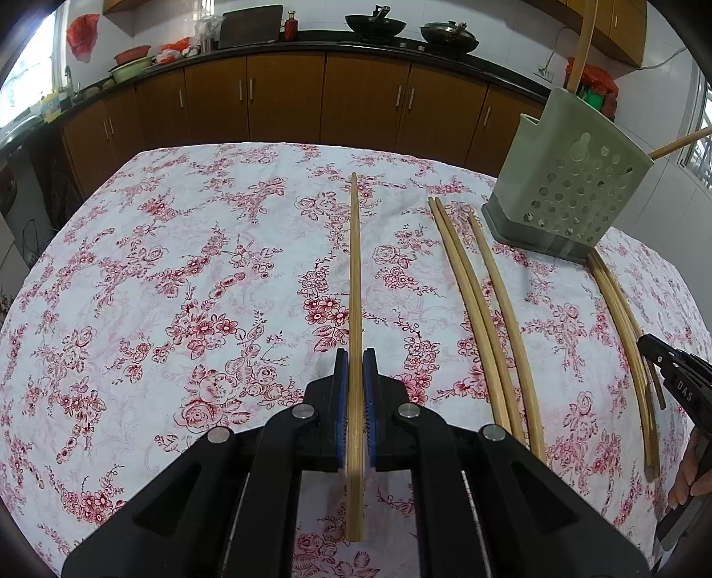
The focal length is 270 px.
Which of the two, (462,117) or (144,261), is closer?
(144,261)

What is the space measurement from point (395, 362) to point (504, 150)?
151.2 centimetres

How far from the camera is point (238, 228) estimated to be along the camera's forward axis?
18.7cm

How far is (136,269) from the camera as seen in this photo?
152 mm

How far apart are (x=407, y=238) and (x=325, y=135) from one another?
50.13 inches

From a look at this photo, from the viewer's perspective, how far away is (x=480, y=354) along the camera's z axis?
143mm

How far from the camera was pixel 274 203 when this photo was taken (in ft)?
0.690

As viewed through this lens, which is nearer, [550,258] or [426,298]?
[426,298]

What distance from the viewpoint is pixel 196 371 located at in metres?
0.118

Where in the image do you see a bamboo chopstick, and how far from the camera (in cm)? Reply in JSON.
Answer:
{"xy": [354, 266], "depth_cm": 17.0}

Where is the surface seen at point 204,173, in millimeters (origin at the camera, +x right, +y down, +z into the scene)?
(-158, -122, 239)

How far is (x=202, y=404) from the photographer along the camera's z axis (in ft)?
0.352

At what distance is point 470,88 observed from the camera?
95.7cm

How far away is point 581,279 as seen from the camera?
8.04 inches

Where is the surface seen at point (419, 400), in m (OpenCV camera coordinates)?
(0.032, 0.054, 0.124)

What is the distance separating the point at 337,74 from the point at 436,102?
1.574ft

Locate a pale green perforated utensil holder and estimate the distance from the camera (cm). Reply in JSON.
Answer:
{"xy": [569, 195], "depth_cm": 16.7}

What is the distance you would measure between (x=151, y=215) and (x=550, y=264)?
14.50 inches

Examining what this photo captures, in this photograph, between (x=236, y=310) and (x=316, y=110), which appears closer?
(x=236, y=310)
